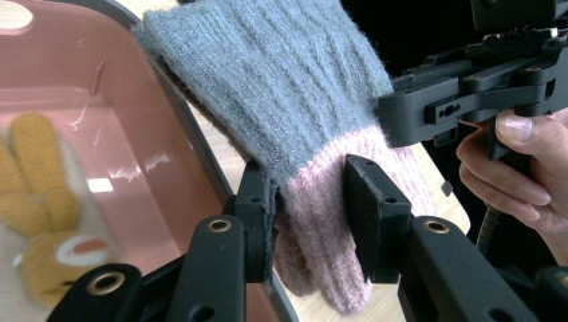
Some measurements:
What's the distance to the yellow plush toy seen at column 40, row 201 from the camera position? -> Roughly 16.0 cm from the viewpoint.
What's the distance to the spot at column 38, row 31 from the camera position? -> Roughly 18.3 cm from the viewpoint.
What's the distance to the spot at column 18, row 24 from the camera position? -> Roughly 17.5 cm from the viewpoint.
What's the distance to the spot at column 20, row 106 from the camera position? -> Roughly 20.4 cm from the viewpoint.
What's the distance to the spot at column 441, row 246 from the camera position? -> Roughly 6.1 cm from the viewpoint.
